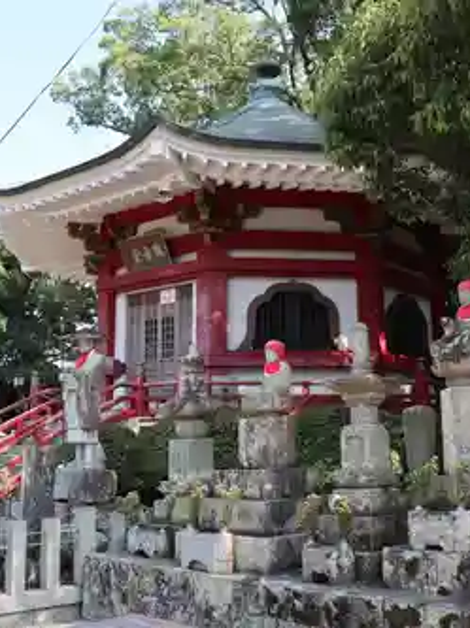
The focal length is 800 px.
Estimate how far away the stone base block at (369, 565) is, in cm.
574.6
